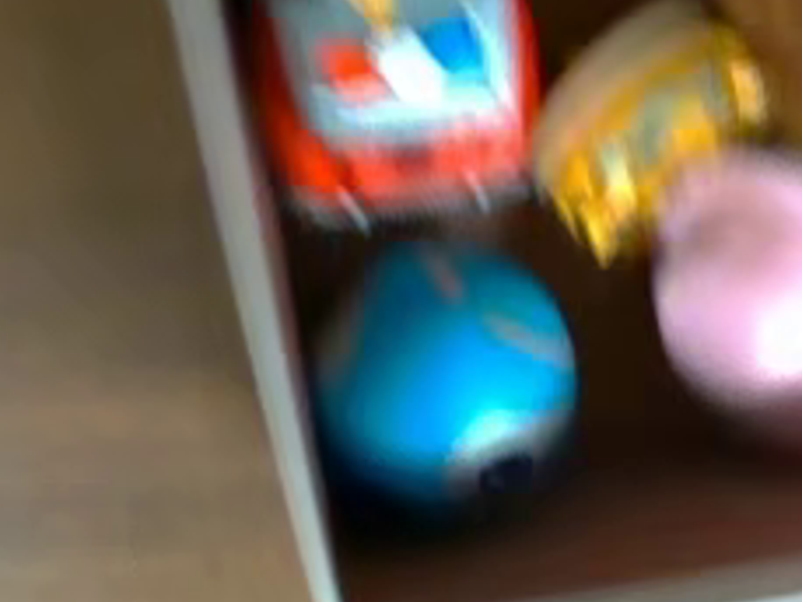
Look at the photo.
**Question:** Give me a length estimate for the yellow toy seen at (660,96). Answer in millimetres.
**Answer:** 50 mm

**Question:** Checking: how far is the yellow toy seen at (660,96) from my camera right now, in millimetres?
**Answer:** 234 mm

**Question:** Would a 70 mm slot accommodate the yellow toy seen at (660,96) widthwise? Return a boolean.
**Answer:** true

